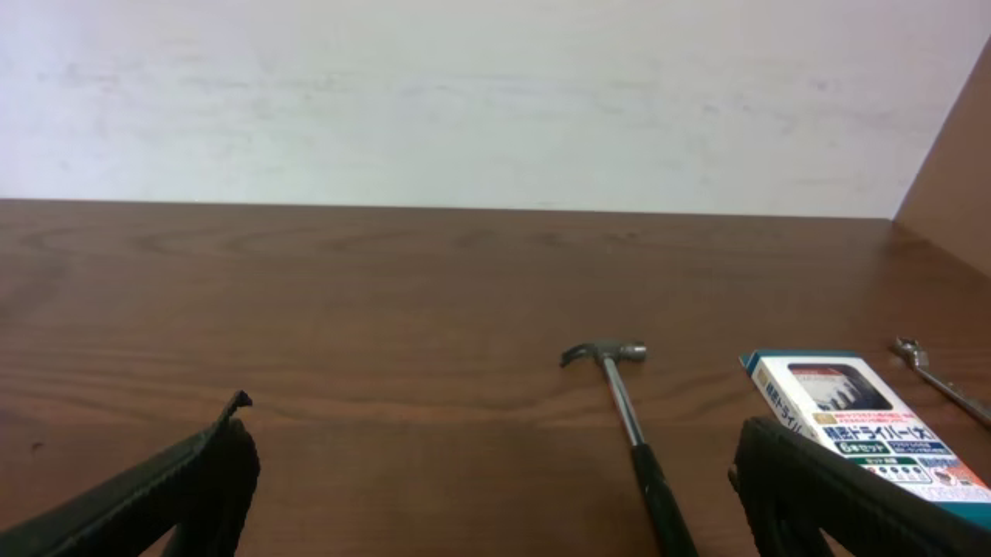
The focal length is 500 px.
Measure how far the hammer near (610, 350) is from the gripper's fingertips. Report lengths in m.

The distance from the fingertips to the hammer near (610, 350) is 0.295m.

Estimate the distance from the fingertips to the box near (830, 399). Report lengths in m.

Measured at the fingertips, my distance to the box near (830, 399) is 0.320m.

